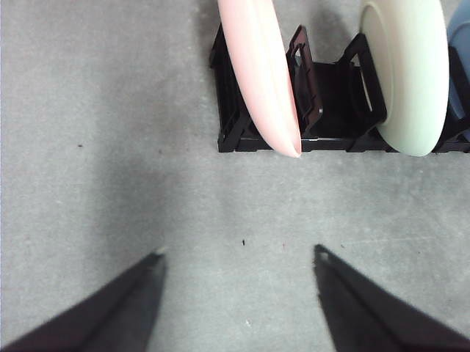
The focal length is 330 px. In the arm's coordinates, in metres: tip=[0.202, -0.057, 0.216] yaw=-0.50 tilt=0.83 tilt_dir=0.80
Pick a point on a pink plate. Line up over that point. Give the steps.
Pink plate: pixel (261, 73)
Going straight down, the gripper lands at: (181, 300)
Offset right in the picture ≈ 0.028 m
Offset up in the picture ≈ 0.134 m
Picture right, in the arm's axes = (cos(yaw), sin(yaw)) = (cos(-0.50), sin(-0.50)) = (0.878, -0.479)
Picture up, in the arm's axes = (-sin(yaw), cos(yaw)) = (0.479, 0.878)
Move = offset right * picture right + offset up * picture up = 0.028 * (0.878, -0.479) + 0.134 * (0.479, 0.878) = (0.089, 0.104) m
Target = tip + move = (0.202, -0.057) + (0.089, 0.104) = (0.291, 0.047) m
Length of the move = sqrt(0.089^2 + 0.104^2) = 0.137 m
Lined up before the move (within 0.02 m)? 0.137 >= 0.02, so no
